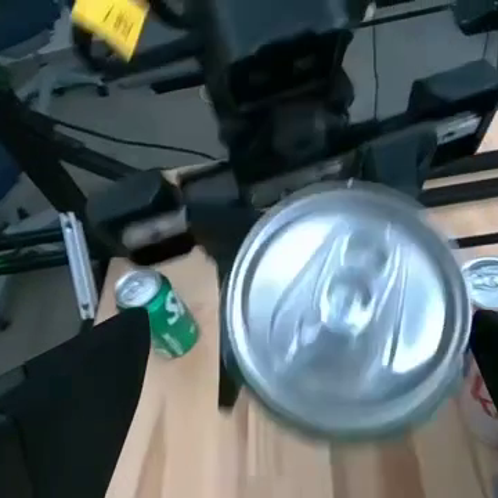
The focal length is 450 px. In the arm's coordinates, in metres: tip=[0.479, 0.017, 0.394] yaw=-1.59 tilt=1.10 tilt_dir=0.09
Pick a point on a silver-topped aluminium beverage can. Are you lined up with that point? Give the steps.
Silver-topped aluminium beverage can: pixel (346, 309)
Going straight down, the gripper lands at: (323, 325)
Offset right in the image ≈ 0.007 m
Offset up in the image ≈ -0.004 m
Image right, in the arm's axes = (cos(yaw), sin(yaw)) = (cos(-1.59), sin(-1.59)) = (-0.019, -1.000)
Image up, in the arm's axes = (-sin(yaw), cos(yaw)) = (1.000, -0.019)
Move = offset right · image right + offset up · image up = 0.007 · (-0.019, -1.000) + (-0.004) · (1.000, -0.019) = (-0.004, -0.007) m
New position = tip + move = (0.479, 0.017) + (-0.004, -0.007) = (0.475, 0.010) m
Distance to move = √((-0.004)² + (-0.007)²) = 0.008 m
Lined up (within 0.02 m)? 0.008 < 0.02, so yes
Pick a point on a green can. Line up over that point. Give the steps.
Green can: pixel (143, 289)
Going straight down, the gripper lands at: (323, 325)
Offset right in the image ≈ -0.222 m
Offset up in the image ≈ 0.237 m
Image right, in the arm's axes = (cos(yaw), sin(yaw)) = (cos(-1.59), sin(-1.59)) = (-0.019, -1.000)
Image up, in the arm's axes = (-sin(yaw), cos(yaw)) = (1.000, -0.019)
Move = offset right · image right + offset up · image up = -0.222 · (-0.019, -1.000) + 0.237 · (1.000, -0.019) = (0.241, 0.217) m
New position = tip + move = (0.479, 0.017) + (0.241, 0.217) = (0.720, 0.234) m
Distance to move = √(0.241² + 0.217²) = 0.324 m
Lined up already (within 0.02 m)? 0.324 ≥ 0.02, so no
